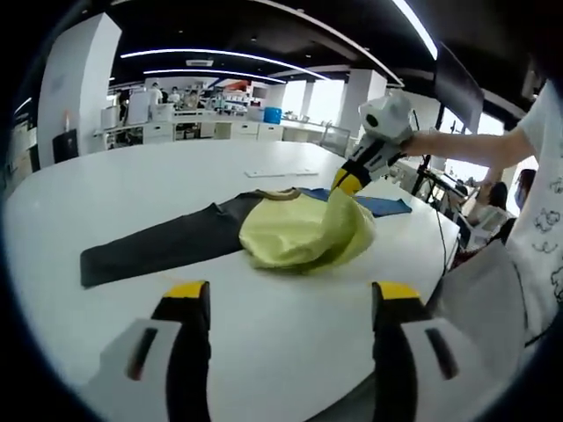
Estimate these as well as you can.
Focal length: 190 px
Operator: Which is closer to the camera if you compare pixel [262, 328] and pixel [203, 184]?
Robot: Pixel [262, 328].
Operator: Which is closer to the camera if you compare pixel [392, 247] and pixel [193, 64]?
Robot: Pixel [392, 247].
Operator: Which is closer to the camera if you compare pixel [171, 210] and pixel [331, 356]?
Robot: Pixel [331, 356].
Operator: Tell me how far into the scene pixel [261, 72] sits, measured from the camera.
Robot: Around 593.5 cm.
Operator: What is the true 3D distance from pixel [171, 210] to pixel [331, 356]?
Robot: Around 39.7 cm.
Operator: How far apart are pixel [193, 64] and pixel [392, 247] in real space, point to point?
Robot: Around 705.9 cm.
